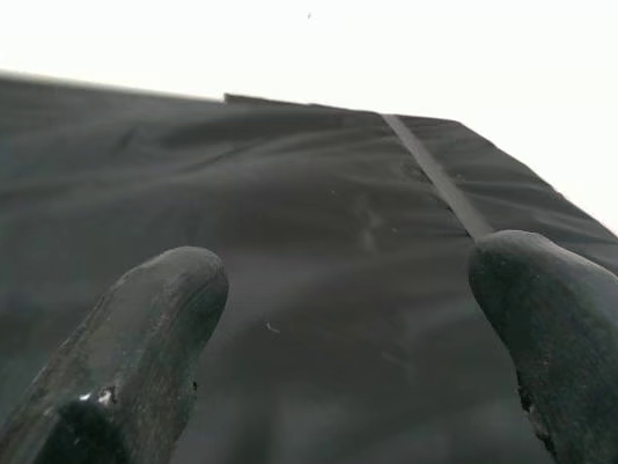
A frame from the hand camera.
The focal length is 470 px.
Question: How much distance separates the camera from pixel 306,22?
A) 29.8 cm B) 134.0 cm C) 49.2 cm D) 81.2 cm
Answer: C) 49.2 cm

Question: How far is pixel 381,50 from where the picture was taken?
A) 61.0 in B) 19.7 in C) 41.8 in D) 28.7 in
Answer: B) 19.7 in

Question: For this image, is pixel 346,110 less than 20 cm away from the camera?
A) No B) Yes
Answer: A) No

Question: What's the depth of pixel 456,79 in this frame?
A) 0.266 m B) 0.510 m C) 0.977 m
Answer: B) 0.510 m

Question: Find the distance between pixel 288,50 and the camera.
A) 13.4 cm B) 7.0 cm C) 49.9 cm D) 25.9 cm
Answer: C) 49.9 cm

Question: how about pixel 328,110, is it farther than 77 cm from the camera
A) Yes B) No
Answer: B) No

